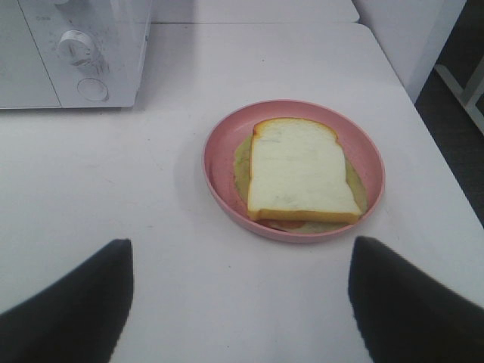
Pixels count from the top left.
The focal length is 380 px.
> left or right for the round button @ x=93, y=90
left
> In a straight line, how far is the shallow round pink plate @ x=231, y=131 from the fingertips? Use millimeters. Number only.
373
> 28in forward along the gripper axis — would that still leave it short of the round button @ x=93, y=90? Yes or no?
no
